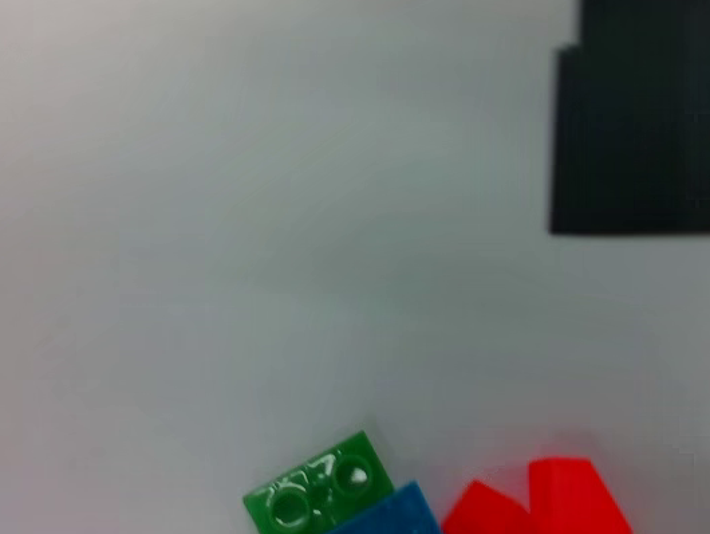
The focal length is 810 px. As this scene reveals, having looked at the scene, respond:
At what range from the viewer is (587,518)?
186 mm

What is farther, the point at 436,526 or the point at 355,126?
the point at 355,126

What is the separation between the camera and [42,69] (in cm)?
21.4

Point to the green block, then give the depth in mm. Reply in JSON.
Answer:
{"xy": [316, 506], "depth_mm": 187}

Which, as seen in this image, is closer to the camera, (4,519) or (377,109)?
(4,519)

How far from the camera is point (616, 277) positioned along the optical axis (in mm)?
214

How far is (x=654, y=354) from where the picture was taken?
0.210m

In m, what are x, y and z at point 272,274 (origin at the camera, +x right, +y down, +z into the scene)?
(-0.021, 0.002, 0.206)

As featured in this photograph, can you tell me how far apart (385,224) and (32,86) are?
9.6 cm

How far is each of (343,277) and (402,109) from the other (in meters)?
0.050

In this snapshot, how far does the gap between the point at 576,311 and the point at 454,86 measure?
7.0 cm

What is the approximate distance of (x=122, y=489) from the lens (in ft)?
0.620

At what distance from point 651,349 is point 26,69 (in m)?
0.177

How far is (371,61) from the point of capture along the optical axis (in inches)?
8.83

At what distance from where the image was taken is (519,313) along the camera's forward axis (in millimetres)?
209

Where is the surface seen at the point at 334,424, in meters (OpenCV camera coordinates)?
(-0.005, 0.038, 0.197)

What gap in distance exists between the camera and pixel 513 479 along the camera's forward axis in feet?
0.649
